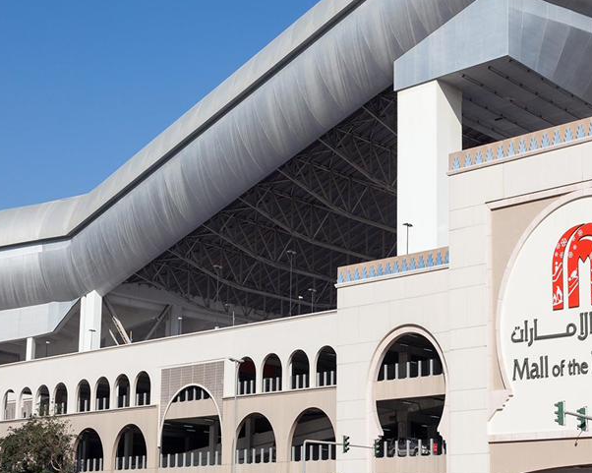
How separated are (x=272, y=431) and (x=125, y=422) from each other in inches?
425

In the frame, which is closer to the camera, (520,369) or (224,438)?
(520,369)

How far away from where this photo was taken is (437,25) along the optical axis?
54.0 metres

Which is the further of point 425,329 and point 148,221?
point 148,221

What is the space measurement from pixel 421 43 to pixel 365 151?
11.7m

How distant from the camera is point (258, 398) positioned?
62.5m

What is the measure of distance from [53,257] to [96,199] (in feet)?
21.8

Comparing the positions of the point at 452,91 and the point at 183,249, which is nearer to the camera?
the point at 452,91

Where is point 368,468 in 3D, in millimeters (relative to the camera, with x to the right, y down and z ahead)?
(3199, 10230, 52529)

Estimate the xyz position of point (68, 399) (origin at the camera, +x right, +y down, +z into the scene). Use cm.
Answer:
(-1458, 1044, 7689)

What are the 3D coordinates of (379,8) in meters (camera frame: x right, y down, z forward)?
(3.94, -10.82, 55.47)

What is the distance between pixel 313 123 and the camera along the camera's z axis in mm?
60489

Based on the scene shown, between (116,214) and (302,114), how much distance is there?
18.0m

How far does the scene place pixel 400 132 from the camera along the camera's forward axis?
2174 inches

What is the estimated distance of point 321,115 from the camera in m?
59.8

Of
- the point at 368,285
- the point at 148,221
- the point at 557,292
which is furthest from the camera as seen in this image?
the point at 148,221

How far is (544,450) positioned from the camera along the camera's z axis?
45.4 m

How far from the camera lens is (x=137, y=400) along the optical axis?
234ft

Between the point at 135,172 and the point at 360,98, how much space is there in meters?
18.0

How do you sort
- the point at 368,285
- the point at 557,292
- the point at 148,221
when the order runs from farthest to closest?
the point at 148,221
the point at 368,285
the point at 557,292

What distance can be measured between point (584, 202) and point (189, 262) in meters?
37.3

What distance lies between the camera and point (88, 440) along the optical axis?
76713 millimetres

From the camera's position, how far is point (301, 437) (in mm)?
65073
